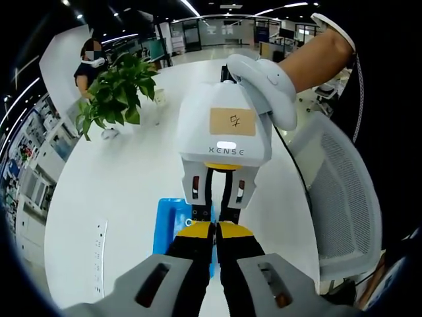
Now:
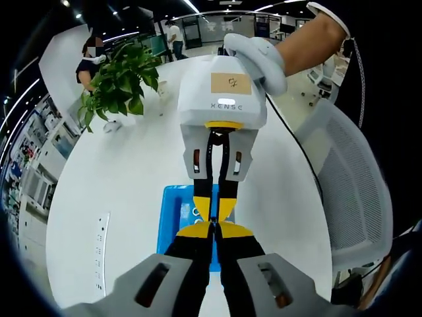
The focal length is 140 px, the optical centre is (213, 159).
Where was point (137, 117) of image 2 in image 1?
[134, 126]
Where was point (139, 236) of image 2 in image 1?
[136, 243]
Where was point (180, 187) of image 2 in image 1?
[175, 200]
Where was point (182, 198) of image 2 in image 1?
[176, 209]
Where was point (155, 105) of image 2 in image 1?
[151, 114]
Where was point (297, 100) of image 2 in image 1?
[294, 105]
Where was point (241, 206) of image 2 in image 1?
hidden
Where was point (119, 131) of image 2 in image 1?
[117, 138]
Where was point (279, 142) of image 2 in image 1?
[271, 155]
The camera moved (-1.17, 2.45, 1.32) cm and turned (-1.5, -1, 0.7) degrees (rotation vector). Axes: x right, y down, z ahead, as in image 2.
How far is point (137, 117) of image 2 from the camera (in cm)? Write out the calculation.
In image 1: (134, 126)
Lens distortion: too large to triangulate
Depth by eye ≈ 54.1 cm
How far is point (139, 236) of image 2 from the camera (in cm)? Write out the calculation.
In image 1: (136, 243)
Lens distortion: too large to triangulate
Depth by eye ≈ 26.1 cm
